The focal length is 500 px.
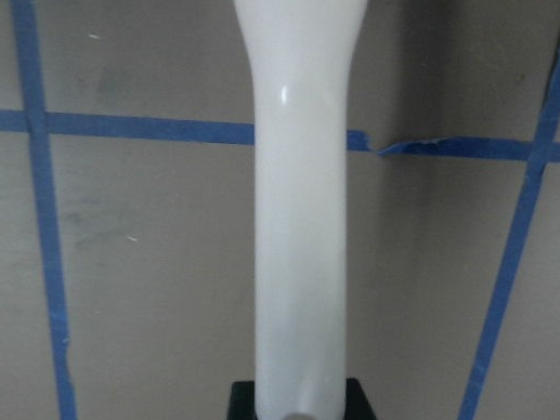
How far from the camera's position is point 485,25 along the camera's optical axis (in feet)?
0.73

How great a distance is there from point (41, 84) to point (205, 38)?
0.248 feet

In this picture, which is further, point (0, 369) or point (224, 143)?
point (0, 369)

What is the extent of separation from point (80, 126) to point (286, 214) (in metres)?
0.14

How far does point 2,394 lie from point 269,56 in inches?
10.30

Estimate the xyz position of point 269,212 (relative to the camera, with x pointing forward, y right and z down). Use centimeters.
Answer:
(12.7, -0.3, 0.1)

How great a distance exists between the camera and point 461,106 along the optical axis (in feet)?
0.78

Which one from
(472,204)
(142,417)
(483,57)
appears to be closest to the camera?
(483,57)

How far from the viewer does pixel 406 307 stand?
275 mm

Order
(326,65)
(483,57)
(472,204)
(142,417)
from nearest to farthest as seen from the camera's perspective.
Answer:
(326,65)
(483,57)
(472,204)
(142,417)

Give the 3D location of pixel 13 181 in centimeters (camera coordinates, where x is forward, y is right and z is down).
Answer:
(23.4, -12.7, -1.4)

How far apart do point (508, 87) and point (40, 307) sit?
0.26m

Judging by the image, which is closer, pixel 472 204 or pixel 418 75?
pixel 418 75

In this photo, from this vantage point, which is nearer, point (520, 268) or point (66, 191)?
point (66, 191)

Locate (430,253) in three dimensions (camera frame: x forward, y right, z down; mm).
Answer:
(264, 78, 23)

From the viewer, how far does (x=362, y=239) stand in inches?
10.17

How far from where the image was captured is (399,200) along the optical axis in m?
0.25

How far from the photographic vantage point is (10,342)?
0.870 ft

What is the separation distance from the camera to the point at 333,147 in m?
0.13

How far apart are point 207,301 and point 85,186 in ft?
0.28

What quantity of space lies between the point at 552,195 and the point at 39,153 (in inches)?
9.81

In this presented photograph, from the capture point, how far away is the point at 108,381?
0.28m

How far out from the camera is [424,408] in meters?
0.30
